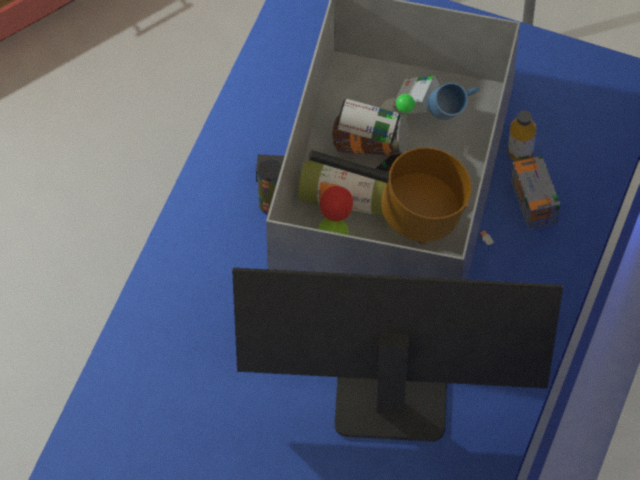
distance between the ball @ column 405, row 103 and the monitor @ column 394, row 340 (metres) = 0.67
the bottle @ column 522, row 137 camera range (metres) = 5.49
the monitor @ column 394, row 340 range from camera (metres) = 5.01
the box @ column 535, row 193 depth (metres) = 5.44
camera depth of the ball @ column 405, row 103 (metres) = 5.49
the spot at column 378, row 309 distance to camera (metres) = 4.95
